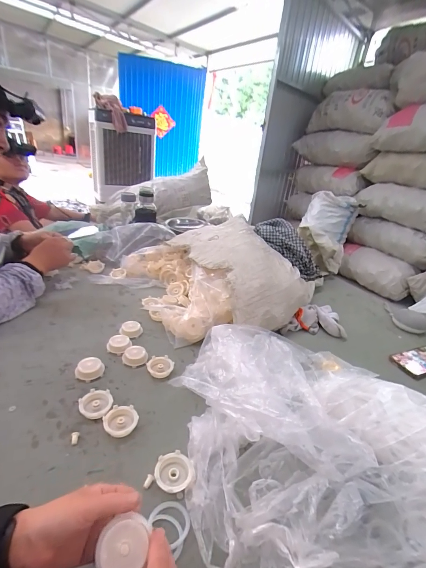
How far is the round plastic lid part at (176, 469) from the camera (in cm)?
42.3
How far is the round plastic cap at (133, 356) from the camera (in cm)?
62.7
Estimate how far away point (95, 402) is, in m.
0.503
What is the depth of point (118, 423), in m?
0.477
